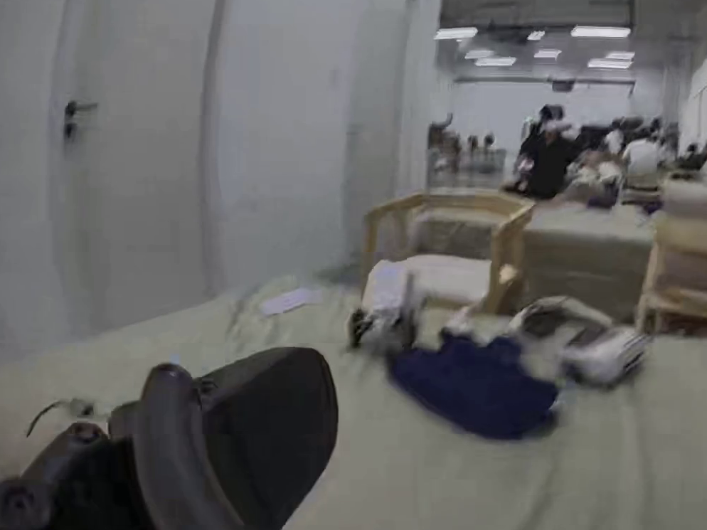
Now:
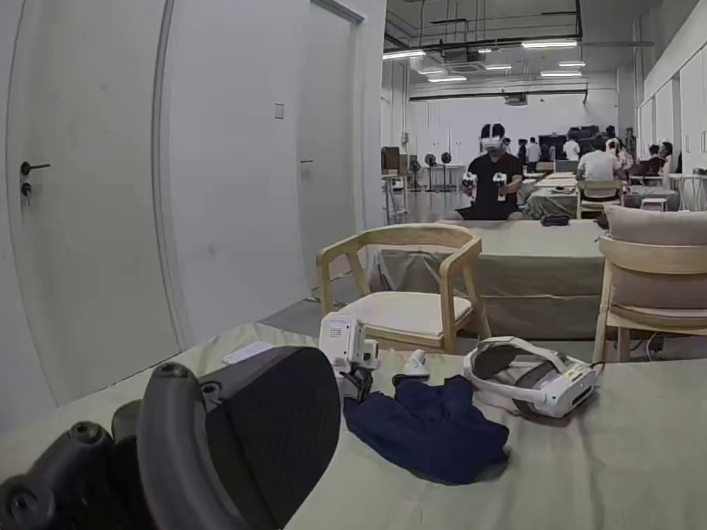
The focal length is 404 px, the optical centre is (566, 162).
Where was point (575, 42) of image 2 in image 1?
[626, 32]
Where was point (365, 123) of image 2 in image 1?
[416, 96]
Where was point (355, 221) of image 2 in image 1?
[400, 189]
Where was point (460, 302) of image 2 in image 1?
[506, 270]
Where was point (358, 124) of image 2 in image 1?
[408, 97]
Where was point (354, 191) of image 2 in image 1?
[400, 161]
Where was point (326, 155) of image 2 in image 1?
[375, 122]
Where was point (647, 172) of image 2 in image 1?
[690, 167]
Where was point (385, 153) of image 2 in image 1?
[432, 129]
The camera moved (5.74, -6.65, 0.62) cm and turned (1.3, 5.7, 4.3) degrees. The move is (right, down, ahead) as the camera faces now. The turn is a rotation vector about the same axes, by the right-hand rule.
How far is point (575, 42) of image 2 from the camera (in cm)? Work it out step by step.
Same point in image 1: (626, 32)
Lens distortion: small
With the camera's turn undone = (626, 32) rotated by (-1.3, -5.7, -4.3) degrees = (576, 41)
Disparity in x = 576 - 575 = 1 px, too small to triangulate
Depth by eye ≈ 772.2 cm
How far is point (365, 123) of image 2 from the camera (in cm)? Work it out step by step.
Same point in image 1: (416, 96)
Lens distortion: too large to triangulate
Depth by eye ≈ 336.1 cm
